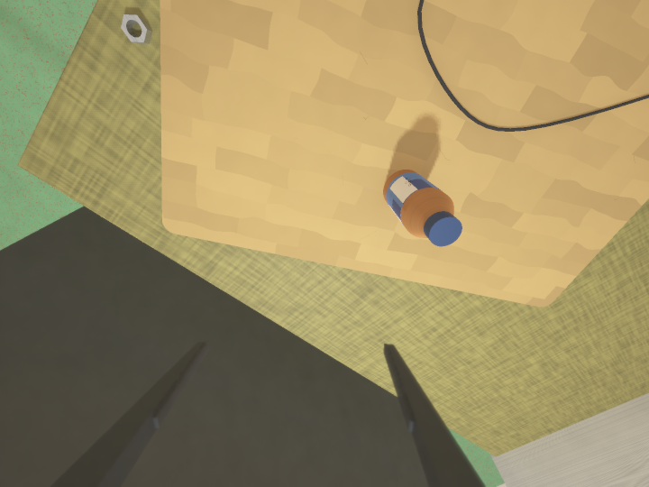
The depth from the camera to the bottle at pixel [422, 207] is 25.2 cm.
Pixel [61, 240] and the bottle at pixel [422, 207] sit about 63.4 cm from each other.
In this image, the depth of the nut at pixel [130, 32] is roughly 23.9 cm.
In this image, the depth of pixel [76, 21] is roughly 87.4 cm.
